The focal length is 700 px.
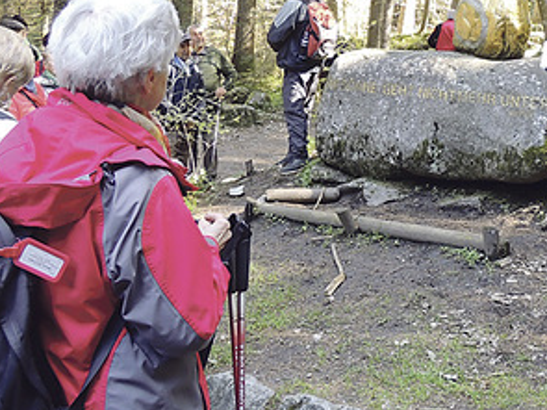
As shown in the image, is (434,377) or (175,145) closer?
(434,377)

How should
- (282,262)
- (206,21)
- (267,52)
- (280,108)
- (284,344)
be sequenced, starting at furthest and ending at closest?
(206,21) > (267,52) > (280,108) > (282,262) > (284,344)

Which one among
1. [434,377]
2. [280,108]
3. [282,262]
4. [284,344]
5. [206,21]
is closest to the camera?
[434,377]

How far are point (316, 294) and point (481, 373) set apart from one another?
1.88 m

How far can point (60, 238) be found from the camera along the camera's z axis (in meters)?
1.76

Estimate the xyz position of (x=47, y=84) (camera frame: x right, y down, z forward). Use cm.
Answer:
(-198, -108, 659)

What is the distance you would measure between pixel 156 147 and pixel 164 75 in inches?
8.8

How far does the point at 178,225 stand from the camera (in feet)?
5.72

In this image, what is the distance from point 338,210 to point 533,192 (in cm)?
205

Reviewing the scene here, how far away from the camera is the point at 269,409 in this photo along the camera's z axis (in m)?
3.98

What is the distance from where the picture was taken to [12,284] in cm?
175

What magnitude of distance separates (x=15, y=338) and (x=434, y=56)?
6420 millimetres

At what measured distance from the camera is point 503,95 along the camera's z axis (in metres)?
6.72

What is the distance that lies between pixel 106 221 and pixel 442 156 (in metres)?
5.78

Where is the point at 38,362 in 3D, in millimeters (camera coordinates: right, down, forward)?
(-560, 380, 1823)

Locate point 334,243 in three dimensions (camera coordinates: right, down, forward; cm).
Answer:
(58, 37, 664)

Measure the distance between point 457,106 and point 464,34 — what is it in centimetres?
105

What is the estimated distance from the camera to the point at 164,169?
71.1 inches

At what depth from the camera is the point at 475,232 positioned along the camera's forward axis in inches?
240

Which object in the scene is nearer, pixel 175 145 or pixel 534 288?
pixel 534 288

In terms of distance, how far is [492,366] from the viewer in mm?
4149

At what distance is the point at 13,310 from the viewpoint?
1.76m

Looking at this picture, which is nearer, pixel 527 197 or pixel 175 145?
pixel 527 197
